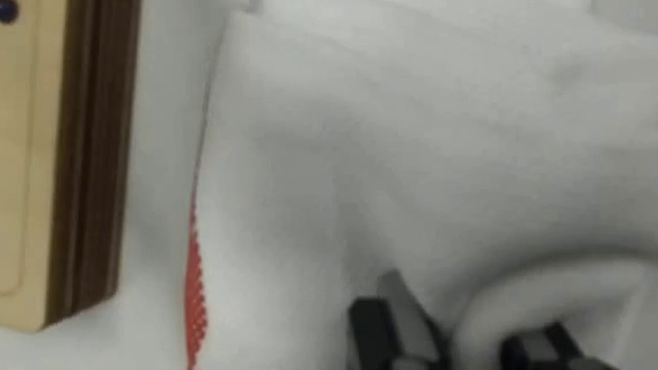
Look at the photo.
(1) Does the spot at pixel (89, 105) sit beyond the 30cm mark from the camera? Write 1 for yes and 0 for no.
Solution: 0
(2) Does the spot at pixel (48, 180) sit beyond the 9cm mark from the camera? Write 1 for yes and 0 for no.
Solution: 1
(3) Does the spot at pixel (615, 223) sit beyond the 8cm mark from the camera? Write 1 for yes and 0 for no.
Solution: 1
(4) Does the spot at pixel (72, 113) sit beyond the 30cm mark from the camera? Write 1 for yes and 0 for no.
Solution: 0
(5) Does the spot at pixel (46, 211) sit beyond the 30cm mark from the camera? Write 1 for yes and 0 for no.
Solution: 0
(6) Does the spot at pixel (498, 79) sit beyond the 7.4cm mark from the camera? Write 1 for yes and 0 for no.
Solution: 1
